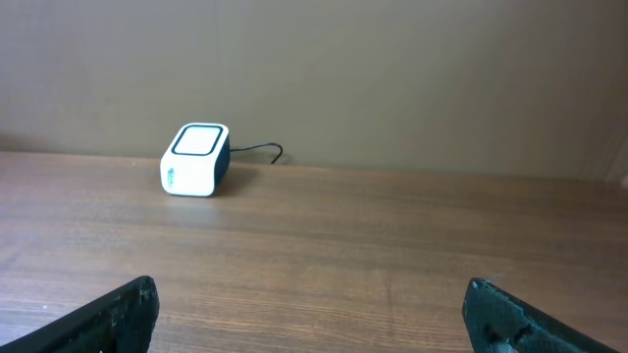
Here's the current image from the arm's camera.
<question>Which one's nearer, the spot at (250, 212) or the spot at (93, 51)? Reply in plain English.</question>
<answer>Out of the spot at (250, 212) and the spot at (93, 51), closest to the camera is the spot at (250, 212).</answer>
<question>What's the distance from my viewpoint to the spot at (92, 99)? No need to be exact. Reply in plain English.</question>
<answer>The camera depth at the spot at (92, 99) is 623mm.</answer>
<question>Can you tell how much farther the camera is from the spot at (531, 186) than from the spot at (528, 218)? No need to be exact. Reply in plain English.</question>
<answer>The depth of the spot at (531, 186) exceeds that of the spot at (528, 218) by 92mm.</answer>
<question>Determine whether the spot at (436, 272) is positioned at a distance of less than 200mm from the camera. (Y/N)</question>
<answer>N.</answer>
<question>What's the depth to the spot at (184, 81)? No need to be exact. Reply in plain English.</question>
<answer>The distance between the camera and the spot at (184, 81) comes out to 592mm.</answer>
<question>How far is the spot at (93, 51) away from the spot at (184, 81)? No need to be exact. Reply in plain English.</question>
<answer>The 3D distance between the spot at (93, 51) and the spot at (184, 81) comes to 175mm.</answer>
